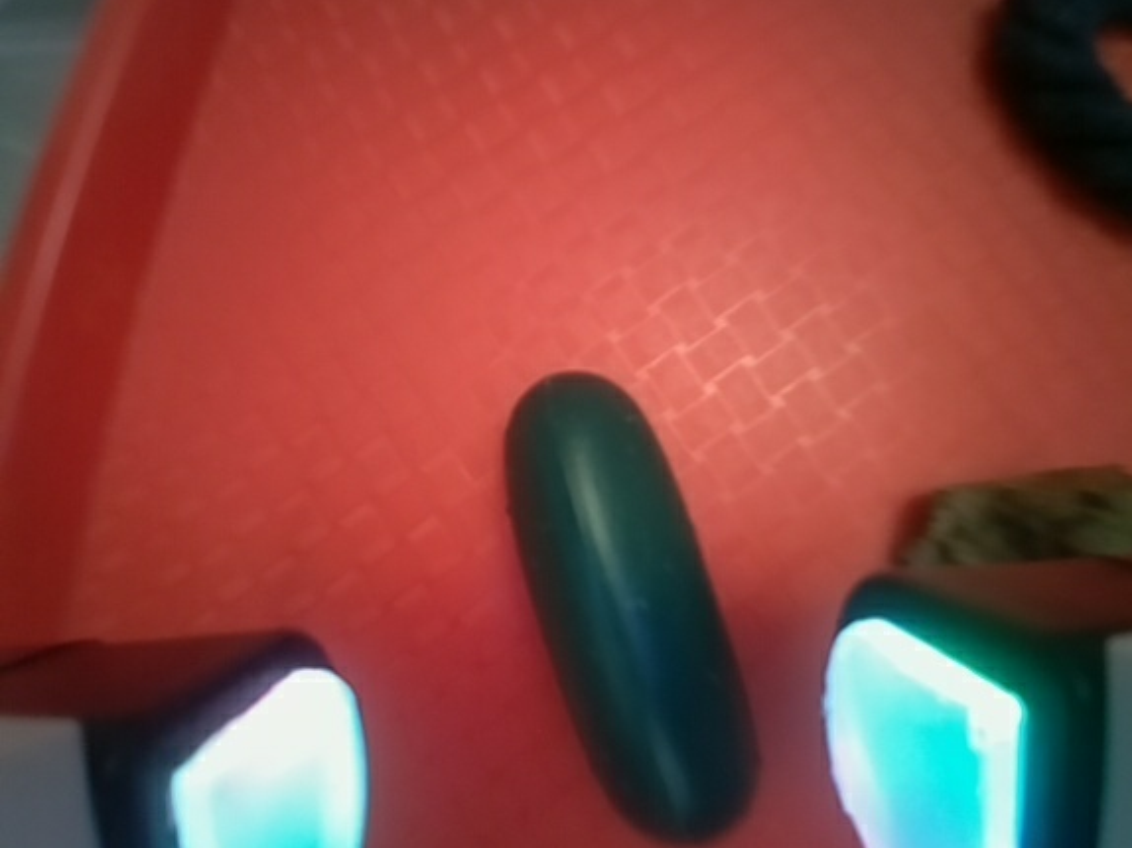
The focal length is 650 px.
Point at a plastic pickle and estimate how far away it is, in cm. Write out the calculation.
Pixel: (628, 604)
Endpoints: (552, 376), (701, 840)
Apparent size = sqrt((701 - 552)^2 + (840 - 376)^2) = 487 px
True size ≈ 6.9 cm
Distance from the camera = focal length * true size / apparent size = 650 * 6.9 / 487 = 9.2 cm
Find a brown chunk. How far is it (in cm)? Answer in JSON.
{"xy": [1026, 515], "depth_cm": 9.0}
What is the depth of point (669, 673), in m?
0.086
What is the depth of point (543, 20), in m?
0.117
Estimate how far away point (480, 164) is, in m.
0.113
